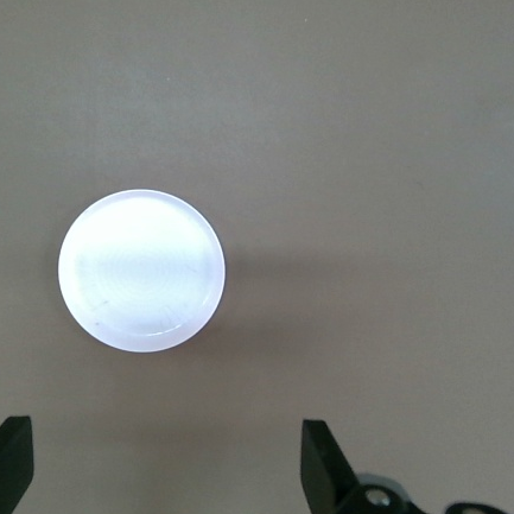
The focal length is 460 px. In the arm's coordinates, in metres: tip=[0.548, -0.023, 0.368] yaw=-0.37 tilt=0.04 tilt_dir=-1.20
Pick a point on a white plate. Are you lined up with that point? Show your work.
White plate: at (141, 260)
Where the gripper would land: (179, 267)
Gap right in the image ≈ -0.042 m
Gap up in the image ≈ 0.008 m
Image right, in the arm's axes = (cos(yaw), sin(yaw)) = (cos(-0.37), sin(-0.37)) = (0.932, -0.362)
Image up, in the arm's axes = (-sin(yaw), cos(yaw)) = (0.362, 0.932)
Move = gap right × image right + gap up × image up = -0.042 × (0.932, -0.362) + 0.008 × (0.362, 0.932) = (-0.036, 0.023) m
Goal = tip + move = (0.548, -0.023) + (-0.036, 0.023) = (0.512, 0.000) m
Length of the move = √((-0.036)² + 0.023²) = 0.043 m
Lined up (within 0.02 m)? 0.043 ≥ 0.02, so no
